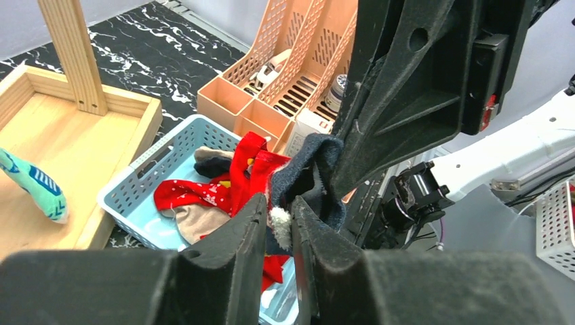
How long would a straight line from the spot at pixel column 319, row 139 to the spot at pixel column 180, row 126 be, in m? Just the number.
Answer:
0.374
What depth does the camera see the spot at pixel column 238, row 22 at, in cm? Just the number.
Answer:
79.5
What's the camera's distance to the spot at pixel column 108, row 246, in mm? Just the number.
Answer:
418
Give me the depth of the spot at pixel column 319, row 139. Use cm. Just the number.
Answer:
14.2
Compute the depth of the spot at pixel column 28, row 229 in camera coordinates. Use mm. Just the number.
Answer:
398
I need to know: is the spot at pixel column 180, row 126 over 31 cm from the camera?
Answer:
yep
